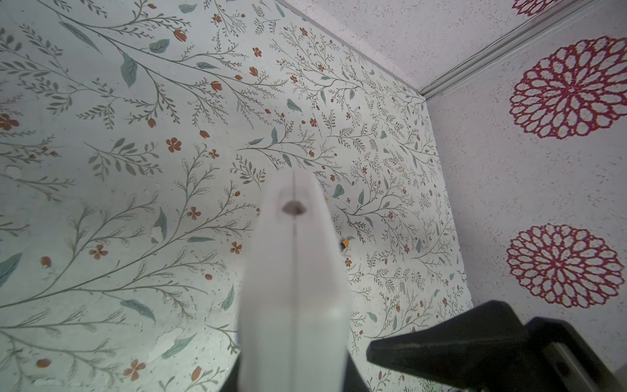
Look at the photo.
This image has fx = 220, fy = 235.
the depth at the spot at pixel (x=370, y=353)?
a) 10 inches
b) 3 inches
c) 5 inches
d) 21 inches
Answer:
c) 5 inches
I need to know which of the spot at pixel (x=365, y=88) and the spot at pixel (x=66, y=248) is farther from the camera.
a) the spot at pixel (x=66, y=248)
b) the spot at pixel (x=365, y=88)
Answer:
b) the spot at pixel (x=365, y=88)
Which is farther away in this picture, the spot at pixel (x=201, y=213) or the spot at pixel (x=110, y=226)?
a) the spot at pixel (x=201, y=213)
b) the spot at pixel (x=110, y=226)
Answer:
a) the spot at pixel (x=201, y=213)
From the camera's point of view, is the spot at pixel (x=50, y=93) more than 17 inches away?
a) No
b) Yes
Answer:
a) No
